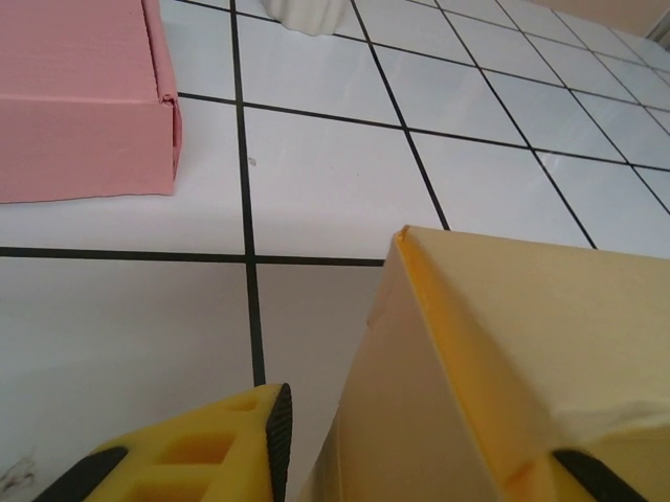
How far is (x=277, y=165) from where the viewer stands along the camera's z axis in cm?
19.9

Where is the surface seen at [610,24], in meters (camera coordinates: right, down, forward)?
(0.393, -0.324, 0.580)

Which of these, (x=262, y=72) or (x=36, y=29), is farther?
(x=262, y=72)

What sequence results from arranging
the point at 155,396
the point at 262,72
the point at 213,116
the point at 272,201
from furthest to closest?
the point at 262,72 > the point at 213,116 > the point at 272,201 > the point at 155,396

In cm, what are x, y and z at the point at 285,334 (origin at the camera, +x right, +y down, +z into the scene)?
(-1.7, 2.9, 14.9)

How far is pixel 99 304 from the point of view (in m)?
0.135

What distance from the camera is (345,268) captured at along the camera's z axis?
175mm

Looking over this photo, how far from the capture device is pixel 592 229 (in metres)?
0.250

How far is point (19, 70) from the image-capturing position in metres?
0.128

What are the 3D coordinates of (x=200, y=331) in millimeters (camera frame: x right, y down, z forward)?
(-45, 26, 140)

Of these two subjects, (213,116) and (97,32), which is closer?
(97,32)

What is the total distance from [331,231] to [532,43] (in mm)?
372

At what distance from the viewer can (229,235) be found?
6.57 inches

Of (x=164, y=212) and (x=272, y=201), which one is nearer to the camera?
(x=164, y=212)

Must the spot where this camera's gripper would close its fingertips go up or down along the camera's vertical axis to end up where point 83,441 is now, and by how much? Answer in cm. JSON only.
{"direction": "down", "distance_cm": 1.7}

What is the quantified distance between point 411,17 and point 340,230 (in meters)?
0.273

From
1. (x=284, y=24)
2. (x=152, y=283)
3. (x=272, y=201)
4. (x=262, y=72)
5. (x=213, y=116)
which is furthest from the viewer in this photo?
(x=284, y=24)

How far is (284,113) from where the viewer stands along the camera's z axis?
225mm

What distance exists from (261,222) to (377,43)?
0.685 feet

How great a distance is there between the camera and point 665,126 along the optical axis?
1.291ft

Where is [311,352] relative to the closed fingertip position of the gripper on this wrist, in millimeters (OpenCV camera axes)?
(-9, 1, 54)

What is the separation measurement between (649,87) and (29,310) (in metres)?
0.585

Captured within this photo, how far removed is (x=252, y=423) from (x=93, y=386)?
0.075 meters

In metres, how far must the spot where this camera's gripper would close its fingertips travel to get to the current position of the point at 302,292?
0.072

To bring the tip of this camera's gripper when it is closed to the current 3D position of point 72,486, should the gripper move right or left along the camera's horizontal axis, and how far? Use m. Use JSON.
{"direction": "left", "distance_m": 0.036}

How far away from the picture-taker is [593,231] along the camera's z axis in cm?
24.9
